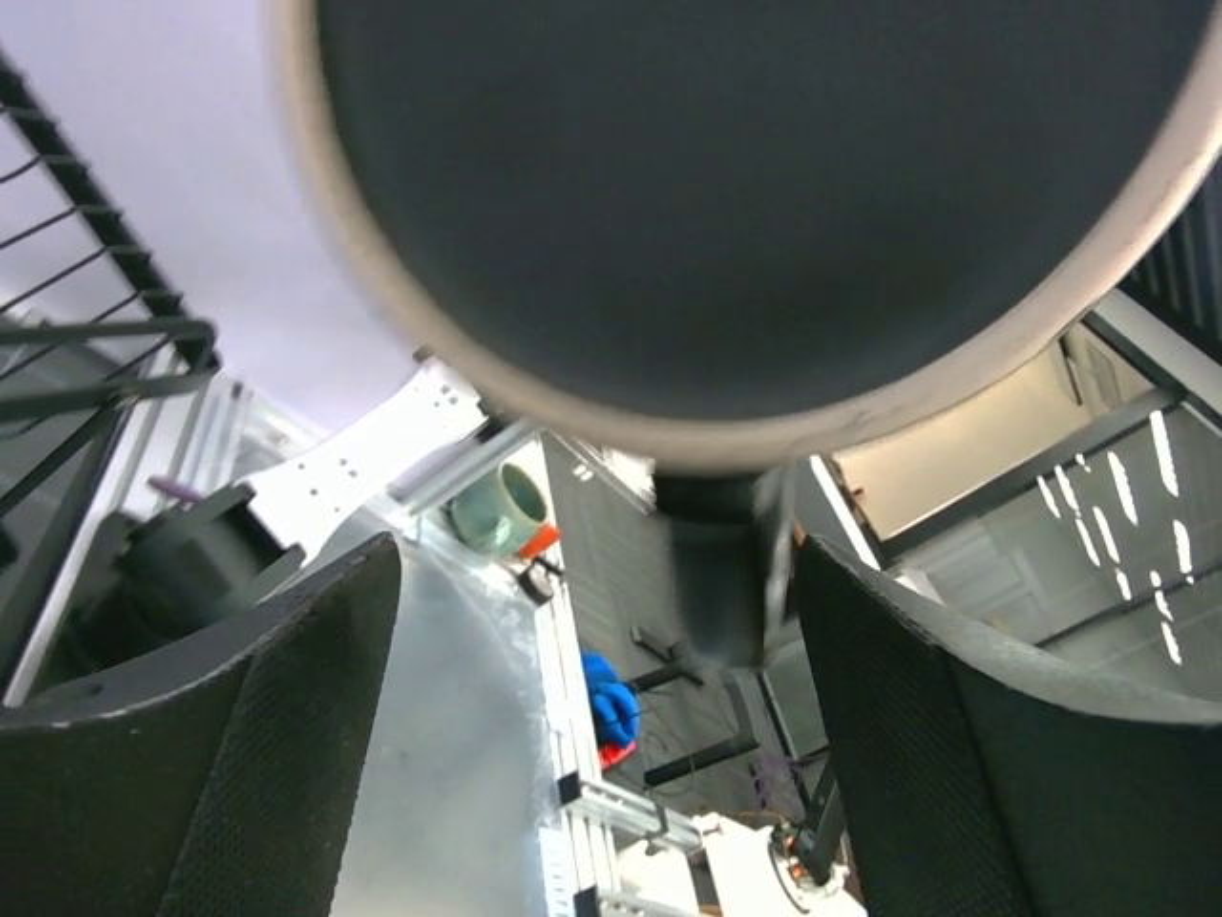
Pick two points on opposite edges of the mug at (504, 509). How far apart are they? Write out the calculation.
Real size ≈ 11.4 cm
Endpoints: (463, 541), (537, 486)
Apparent size = √((537 − 463)² + (541 − 486)²) = 92 px
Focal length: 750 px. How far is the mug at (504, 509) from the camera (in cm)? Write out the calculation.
Depth = focal length × real size / apparent size = 750 × 11.4 / 92 = 92.9 cm
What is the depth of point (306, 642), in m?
0.10
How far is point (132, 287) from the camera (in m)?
0.33
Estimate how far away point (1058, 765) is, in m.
0.06
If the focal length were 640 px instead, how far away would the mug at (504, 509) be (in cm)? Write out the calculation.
Depth = focal length × real size / apparent size = 640 × 11.4 / 92 = 79.3 cm
